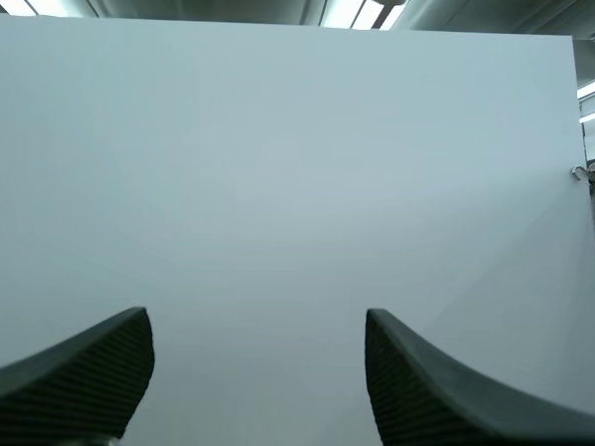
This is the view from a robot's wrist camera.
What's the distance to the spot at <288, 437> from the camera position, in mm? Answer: 336 mm
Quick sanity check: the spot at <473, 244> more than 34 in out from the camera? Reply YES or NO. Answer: NO
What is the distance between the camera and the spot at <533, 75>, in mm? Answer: 391 mm
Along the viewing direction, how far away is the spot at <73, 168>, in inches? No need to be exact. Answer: 13 in
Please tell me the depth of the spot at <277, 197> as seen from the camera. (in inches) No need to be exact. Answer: 14 in
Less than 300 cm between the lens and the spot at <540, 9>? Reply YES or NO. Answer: YES
